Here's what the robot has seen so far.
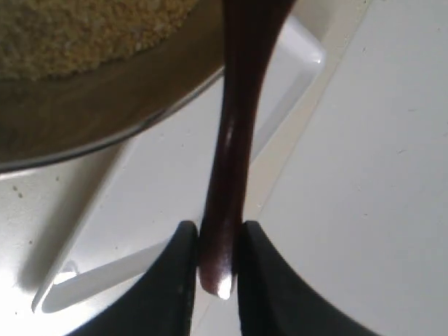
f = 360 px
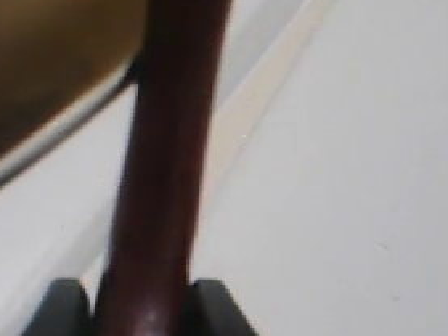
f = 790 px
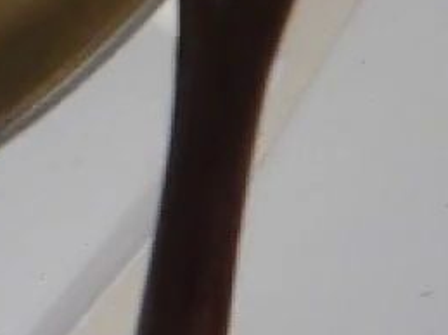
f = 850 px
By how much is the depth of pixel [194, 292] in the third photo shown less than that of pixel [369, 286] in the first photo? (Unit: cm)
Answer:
39.4cm.
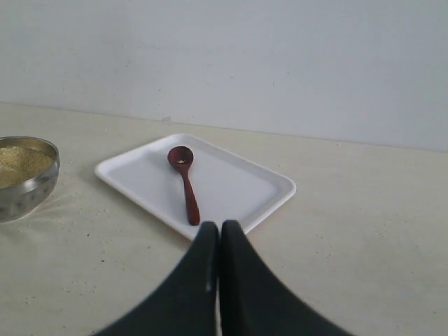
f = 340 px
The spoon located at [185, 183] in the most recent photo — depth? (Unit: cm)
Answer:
49.4cm.
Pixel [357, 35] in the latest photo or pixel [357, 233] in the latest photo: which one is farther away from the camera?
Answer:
Pixel [357, 35] in the latest photo.
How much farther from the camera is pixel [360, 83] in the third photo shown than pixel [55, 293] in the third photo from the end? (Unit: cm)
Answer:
29.3cm.
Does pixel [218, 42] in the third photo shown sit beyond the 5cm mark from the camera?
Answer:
Yep.
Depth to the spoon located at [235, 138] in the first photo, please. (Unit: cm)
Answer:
10.1cm.
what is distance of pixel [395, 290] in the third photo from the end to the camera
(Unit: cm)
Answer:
45.8cm.
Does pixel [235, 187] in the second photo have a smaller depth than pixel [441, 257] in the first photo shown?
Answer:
Nope.
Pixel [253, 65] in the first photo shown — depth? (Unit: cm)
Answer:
9.4cm.
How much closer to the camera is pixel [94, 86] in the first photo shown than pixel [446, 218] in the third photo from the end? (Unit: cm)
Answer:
32.3cm.
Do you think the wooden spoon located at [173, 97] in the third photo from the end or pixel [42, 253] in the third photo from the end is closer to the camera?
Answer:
The wooden spoon located at [173, 97] in the third photo from the end.
